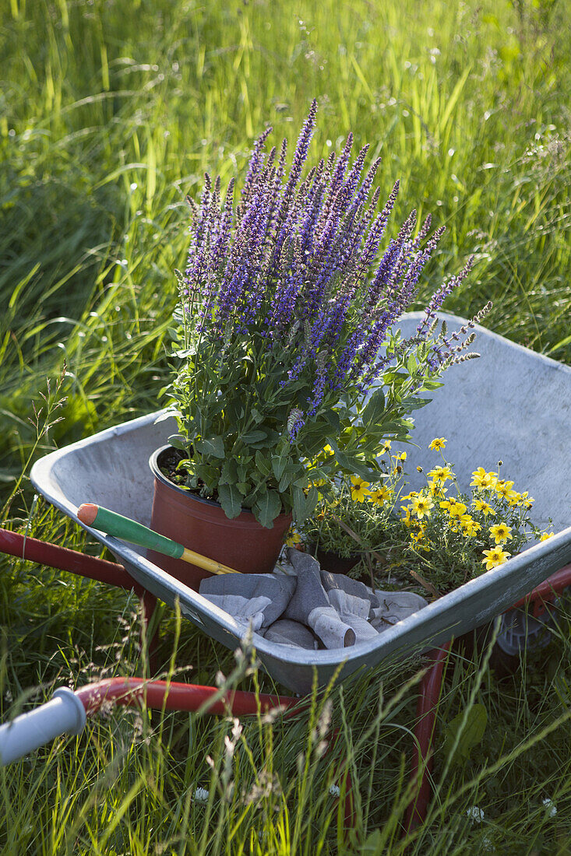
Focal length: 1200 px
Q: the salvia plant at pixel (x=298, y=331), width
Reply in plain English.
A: Roughly 0.42 meters.
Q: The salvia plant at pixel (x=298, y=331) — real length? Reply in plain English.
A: 0.59 meters.
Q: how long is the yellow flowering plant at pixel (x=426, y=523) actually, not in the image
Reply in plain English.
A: About 0.38 meters, I think.
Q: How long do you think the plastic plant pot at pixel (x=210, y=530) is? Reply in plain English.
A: Probably 0.20 meters.
